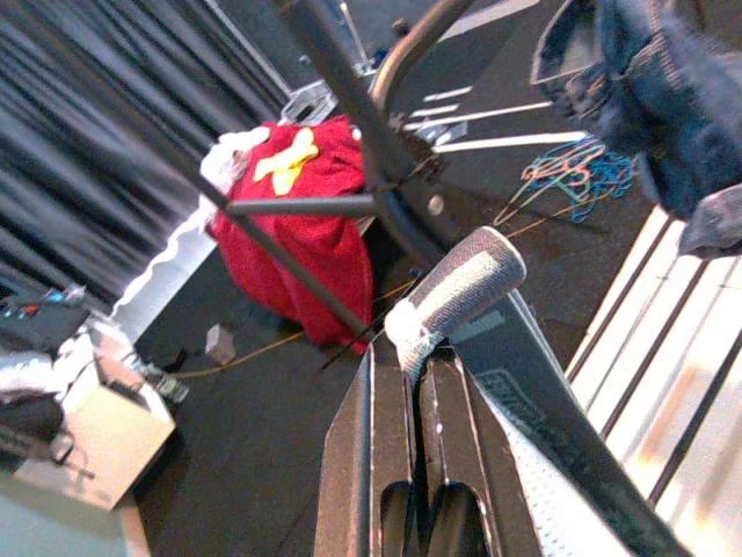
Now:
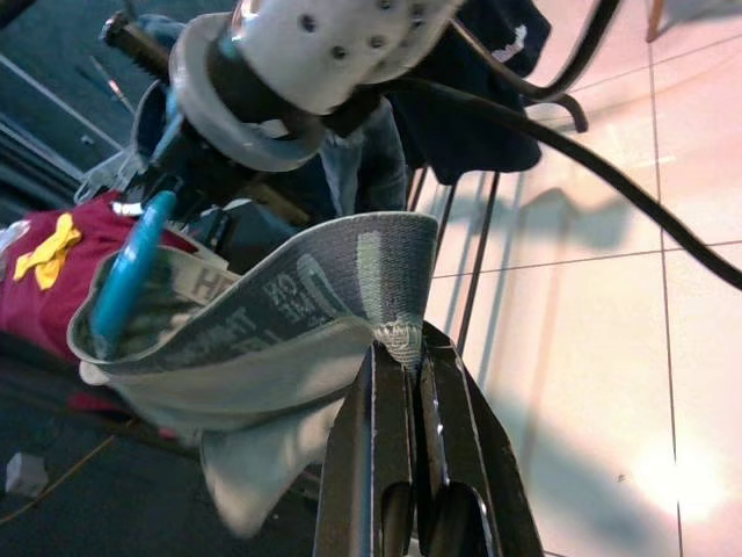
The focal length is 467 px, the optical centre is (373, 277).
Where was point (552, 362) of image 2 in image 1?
out of view
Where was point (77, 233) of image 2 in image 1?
[315, 150]
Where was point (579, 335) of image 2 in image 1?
out of view
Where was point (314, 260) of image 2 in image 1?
moved
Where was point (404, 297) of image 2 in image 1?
moved
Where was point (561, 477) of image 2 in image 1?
out of view
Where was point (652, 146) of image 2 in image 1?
out of view
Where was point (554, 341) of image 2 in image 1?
out of view
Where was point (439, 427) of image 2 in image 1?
on the gripper
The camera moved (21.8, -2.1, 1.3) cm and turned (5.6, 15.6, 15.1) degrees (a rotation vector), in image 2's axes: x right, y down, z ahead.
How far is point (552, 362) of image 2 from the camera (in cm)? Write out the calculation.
Match in image 1: out of view, so can't triangulate
Estimated depth ≈ 88.2 cm
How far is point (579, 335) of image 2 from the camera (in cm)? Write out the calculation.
Match in image 1: out of view, so can't triangulate
Estimated depth ≈ 88.4 cm
